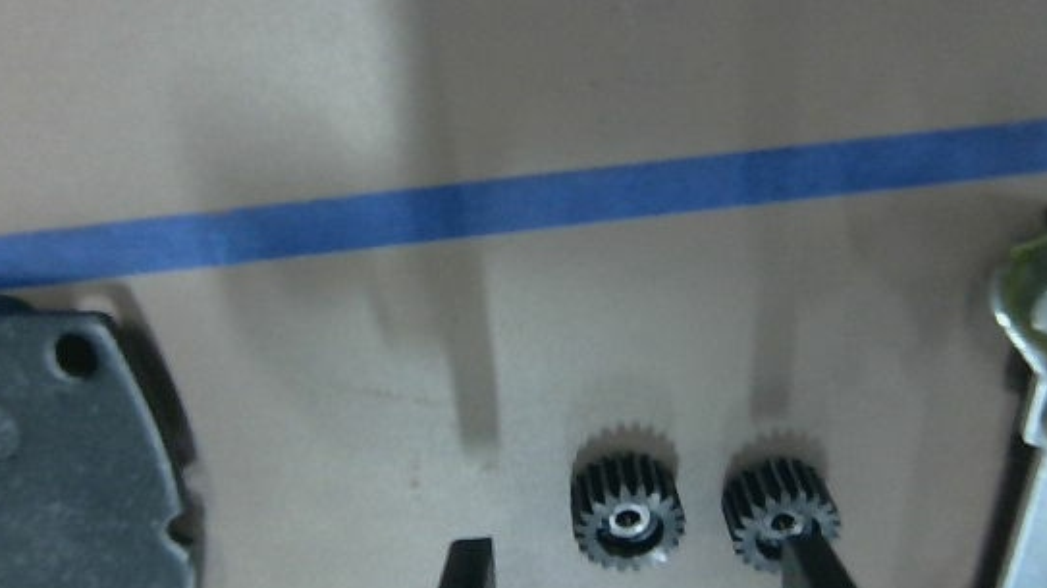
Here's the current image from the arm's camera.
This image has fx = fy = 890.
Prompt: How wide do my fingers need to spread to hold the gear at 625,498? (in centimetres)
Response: About 2.1 cm

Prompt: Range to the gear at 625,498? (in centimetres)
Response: About 17.1 cm

